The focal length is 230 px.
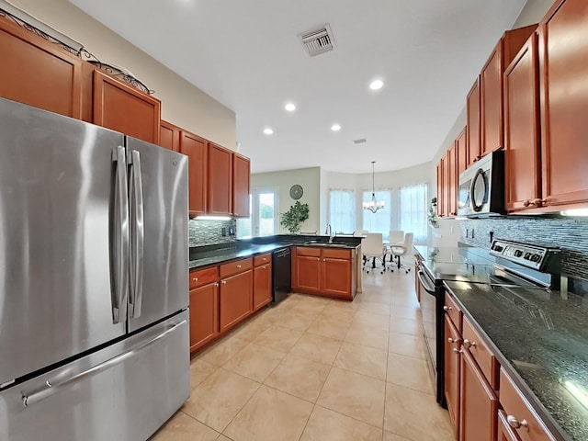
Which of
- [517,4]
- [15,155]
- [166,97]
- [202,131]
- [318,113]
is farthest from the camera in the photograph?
[318,113]

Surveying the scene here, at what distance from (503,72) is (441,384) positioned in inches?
83.0

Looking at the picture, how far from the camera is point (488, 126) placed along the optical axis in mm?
1663

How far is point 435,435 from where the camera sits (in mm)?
1415

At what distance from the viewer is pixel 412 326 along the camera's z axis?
2.86 metres

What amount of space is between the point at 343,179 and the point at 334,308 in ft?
17.5

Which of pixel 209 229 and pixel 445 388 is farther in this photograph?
pixel 209 229

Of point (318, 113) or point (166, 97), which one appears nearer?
point (166, 97)

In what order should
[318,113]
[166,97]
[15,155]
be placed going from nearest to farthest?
[15,155] < [166,97] < [318,113]

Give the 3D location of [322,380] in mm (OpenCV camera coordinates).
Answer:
(232, 1325, 1898)

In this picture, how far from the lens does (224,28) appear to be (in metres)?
1.96

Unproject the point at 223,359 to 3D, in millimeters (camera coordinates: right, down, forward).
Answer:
(-669, 1324, 2186)

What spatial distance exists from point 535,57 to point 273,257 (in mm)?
3145

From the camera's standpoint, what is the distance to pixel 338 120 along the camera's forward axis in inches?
152

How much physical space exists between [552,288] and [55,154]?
265 centimetres

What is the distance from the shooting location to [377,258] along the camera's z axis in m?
7.60

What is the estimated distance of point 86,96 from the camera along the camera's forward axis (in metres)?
1.37

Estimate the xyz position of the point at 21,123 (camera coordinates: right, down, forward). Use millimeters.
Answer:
(-1078, -384, 909)

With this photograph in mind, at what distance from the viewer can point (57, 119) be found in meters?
1.01

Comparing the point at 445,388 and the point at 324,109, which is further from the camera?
the point at 324,109

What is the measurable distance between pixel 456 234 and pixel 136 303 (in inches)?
181

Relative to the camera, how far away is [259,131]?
4375mm

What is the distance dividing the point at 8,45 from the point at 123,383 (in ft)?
5.74
